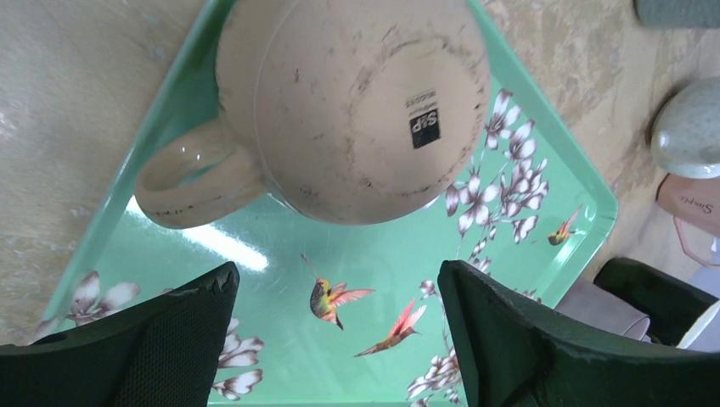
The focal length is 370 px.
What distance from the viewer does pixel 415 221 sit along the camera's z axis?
26.2cm

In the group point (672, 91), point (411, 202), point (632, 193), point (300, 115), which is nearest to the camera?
point (300, 115)

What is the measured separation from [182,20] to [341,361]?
0.835 ft

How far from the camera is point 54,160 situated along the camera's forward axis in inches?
5.76

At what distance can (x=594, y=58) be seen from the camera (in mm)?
287

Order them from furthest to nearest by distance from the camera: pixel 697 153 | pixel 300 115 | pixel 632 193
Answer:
pixel 632 193 > pixel 697 153 > pixel 300 115

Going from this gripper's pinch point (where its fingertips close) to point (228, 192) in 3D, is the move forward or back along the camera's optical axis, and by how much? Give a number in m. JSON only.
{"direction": "back", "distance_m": 0.033}

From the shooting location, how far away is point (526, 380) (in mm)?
84

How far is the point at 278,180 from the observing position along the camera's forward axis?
4.37 inches

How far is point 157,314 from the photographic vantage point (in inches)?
3.59

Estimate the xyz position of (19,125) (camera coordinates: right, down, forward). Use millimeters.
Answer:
(-130, -31, 136)

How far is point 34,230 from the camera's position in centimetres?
15.3

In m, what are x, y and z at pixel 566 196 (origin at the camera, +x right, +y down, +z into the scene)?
(0.197, -0.011, 0.355)

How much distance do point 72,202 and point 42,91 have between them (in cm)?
4.6

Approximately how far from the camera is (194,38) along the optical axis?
0.14m

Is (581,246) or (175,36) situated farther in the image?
(581,246)

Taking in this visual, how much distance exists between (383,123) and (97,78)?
119 mm

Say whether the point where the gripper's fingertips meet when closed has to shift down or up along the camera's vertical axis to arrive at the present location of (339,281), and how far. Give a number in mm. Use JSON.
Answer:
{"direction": "down", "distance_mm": 27}

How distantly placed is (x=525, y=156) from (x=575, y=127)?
0.221 ft

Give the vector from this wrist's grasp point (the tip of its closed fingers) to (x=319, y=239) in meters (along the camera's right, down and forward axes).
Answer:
(-0.021, -0.005, 0.078)

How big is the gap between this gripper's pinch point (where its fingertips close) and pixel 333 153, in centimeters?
6.1

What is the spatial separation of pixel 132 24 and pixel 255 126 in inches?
3.35

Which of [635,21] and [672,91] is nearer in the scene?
[635,21]

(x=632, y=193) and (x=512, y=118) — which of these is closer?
(x=512, y=118)

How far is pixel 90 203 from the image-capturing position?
15.9 centimetres

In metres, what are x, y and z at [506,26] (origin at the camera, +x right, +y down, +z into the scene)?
(0.089, -0.114, 0.229)
